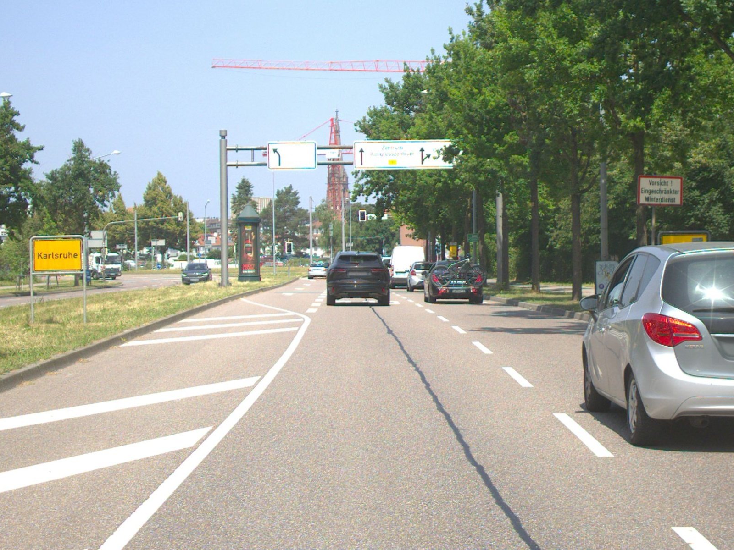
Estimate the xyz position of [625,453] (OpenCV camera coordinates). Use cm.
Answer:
(190, 131, 1155)

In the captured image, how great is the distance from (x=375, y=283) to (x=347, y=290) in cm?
96

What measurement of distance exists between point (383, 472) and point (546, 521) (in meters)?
2.08

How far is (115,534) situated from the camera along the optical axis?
836 cm

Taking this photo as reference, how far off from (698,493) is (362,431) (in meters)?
3.85

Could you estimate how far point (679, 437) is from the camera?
11.2 meters

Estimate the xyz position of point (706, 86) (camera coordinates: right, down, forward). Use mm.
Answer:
(7172, -3958, 33064)

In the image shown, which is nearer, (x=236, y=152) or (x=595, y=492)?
(x=595, y=492)

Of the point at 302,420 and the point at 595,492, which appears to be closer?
the point at 595,492

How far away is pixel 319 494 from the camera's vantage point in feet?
31.6

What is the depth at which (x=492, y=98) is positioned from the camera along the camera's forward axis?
2109 inches

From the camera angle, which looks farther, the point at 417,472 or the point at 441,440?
the point at 441,440

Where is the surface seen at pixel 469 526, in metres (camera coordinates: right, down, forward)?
(0.57, 1.38, 8.67)

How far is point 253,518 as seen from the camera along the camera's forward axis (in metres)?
8.80

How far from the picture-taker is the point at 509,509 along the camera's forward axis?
9.09m

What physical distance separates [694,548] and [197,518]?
9.12 feet

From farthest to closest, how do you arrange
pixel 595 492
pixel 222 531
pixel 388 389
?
pixel 388 389 > pixel 595 492 > pixel 222 531

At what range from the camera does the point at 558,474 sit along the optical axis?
1053 centimetres

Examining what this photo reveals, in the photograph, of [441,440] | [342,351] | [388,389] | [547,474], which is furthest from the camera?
[342,351]

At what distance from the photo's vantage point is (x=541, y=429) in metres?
13.2

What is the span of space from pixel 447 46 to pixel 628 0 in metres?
50.7

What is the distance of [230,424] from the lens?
1337 cm

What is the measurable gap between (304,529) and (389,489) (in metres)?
1.56
